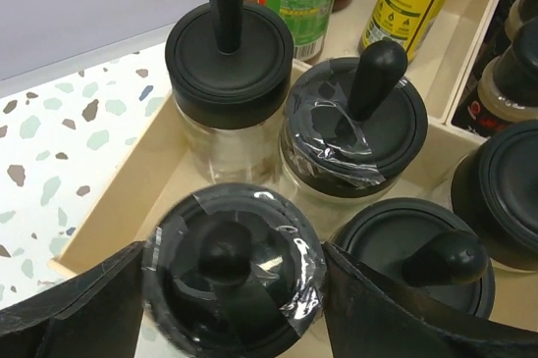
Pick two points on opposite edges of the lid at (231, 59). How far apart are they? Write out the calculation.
Actual size ≈ 6.4 cm
Edges: (191, 118), (266, 9)
Apparent size = √((266 - 191)² + (118 - 9)²) = 132 px
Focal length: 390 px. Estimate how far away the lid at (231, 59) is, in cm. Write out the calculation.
Depth = focal length · actual size / apparent size = 390 · 6.4 / 132 = 18.9 cm
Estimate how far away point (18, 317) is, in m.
0.078
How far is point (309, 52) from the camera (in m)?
0.280
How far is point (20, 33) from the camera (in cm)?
30.4
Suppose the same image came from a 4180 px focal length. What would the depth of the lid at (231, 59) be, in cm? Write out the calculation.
Depth = focal length · actual size / apparent size = 4180 · 6.4 / 132 = 202.7 cm
